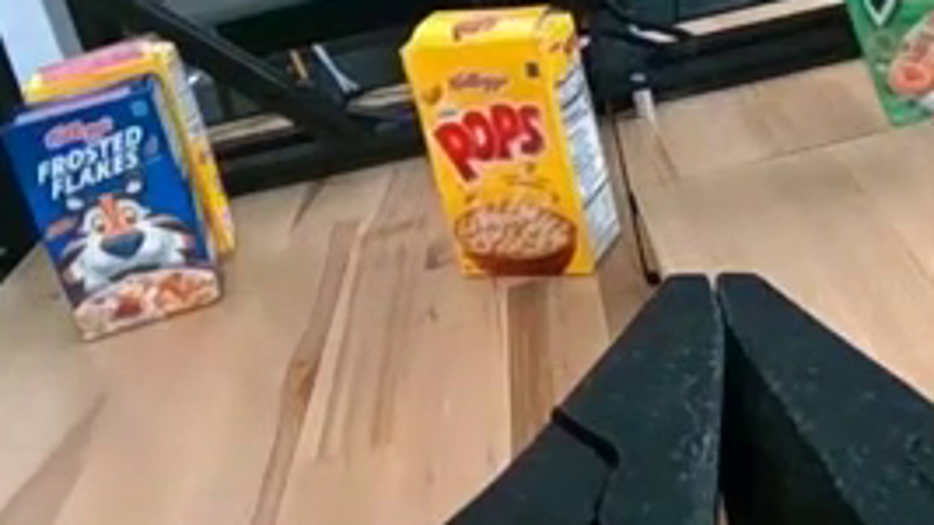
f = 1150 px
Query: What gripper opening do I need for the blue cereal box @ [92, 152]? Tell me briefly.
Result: A gripper closing on the blue cereal box @ [92, 152] needs an opening of about 0.077m.
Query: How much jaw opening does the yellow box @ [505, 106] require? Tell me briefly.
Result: The yellow box @ [505, 106] measures 0.084m across.
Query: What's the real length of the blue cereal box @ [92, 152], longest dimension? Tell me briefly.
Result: The physical length of the blue cereal box @ [92, 152] comes to roughly 0.120m.
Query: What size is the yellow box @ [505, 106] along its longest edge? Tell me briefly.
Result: The estimate for the length of the yellow box @ [505, 106] is 0.131m.
